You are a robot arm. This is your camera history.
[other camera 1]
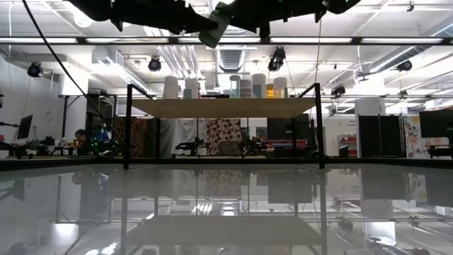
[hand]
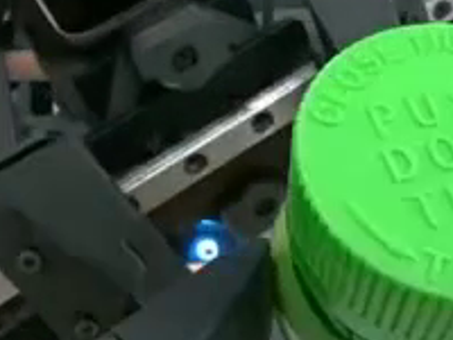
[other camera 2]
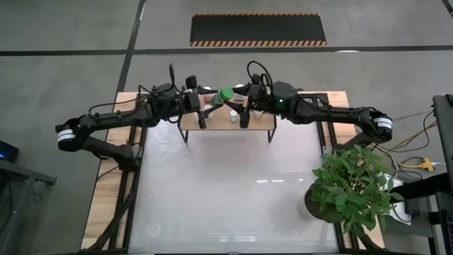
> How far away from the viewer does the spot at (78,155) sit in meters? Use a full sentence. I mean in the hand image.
From the lens, the spot at (78,155) is about 0.161 metres away.
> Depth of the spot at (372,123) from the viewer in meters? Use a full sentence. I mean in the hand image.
The spot at (372,123) sits 0.088 metres from the camera.
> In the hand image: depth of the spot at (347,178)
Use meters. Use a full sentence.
From where the picture was taken, the spot at (347,178) is about 0.085 metres away.
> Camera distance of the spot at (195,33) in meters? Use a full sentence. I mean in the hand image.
The camera is separated from the spot at (195,33) by 0.183 metres.
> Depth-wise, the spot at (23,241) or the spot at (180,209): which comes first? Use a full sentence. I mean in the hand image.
Comparing the spot at (23,241) with the spot at (180,209), the nearer to the camera is the spot at (23,241).
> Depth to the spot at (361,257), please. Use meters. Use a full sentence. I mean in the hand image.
The spot at (361,257) is at a depth of 0.080 metres.
